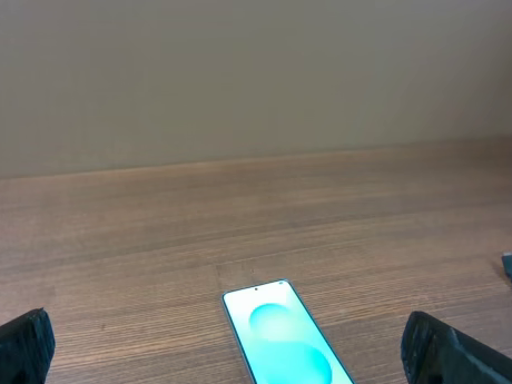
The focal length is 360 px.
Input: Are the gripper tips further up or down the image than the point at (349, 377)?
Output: Up.
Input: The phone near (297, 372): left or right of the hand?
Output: right
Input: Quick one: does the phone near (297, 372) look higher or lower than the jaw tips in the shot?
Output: Lower.
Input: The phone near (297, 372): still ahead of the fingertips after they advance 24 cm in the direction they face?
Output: No.
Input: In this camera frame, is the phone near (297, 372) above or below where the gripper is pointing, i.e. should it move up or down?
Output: down
